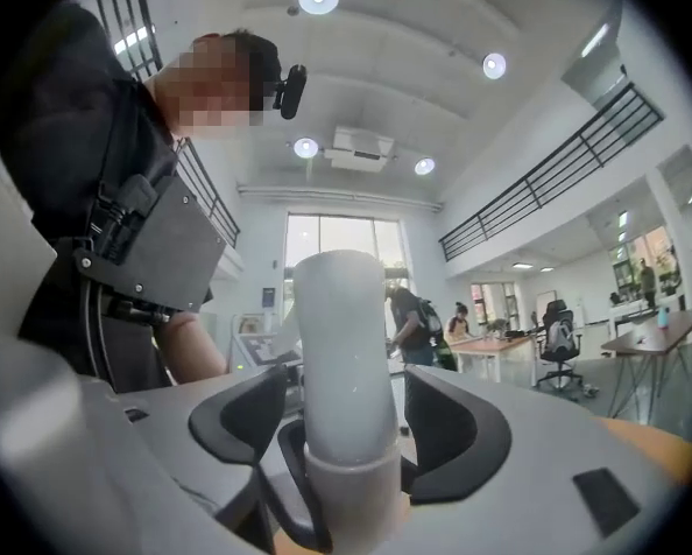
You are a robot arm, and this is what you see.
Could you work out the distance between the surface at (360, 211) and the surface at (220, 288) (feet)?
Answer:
18.1 feet
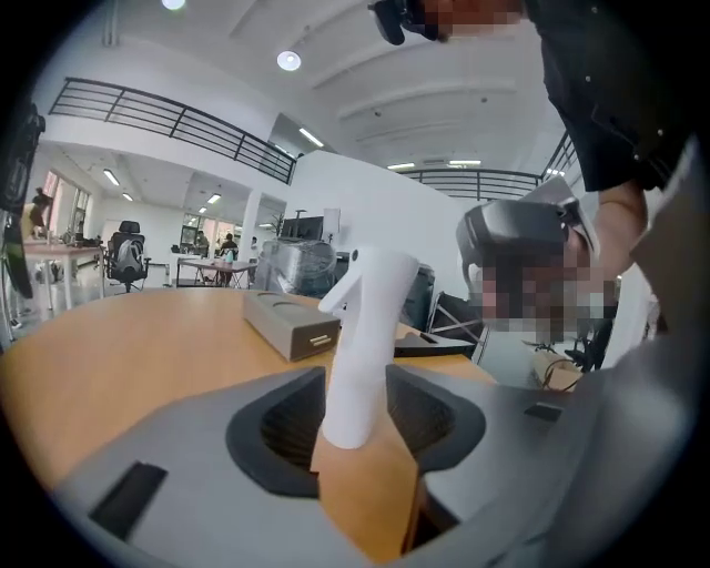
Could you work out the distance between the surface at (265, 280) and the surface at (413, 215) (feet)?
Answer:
9.1 feet
